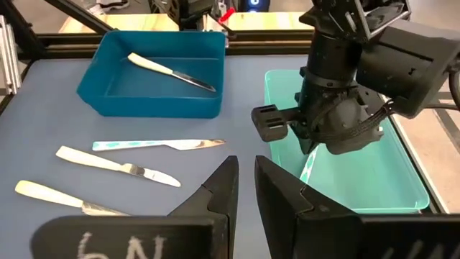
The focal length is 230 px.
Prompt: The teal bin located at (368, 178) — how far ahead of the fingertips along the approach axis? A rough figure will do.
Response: approximately 23 cm

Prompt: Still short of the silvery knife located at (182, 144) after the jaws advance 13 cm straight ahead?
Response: yes

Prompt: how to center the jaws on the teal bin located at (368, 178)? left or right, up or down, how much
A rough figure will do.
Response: 21 cm right, 15 cm down

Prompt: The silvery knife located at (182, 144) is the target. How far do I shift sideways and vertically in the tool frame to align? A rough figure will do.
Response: 9 cm left, 12 cm down

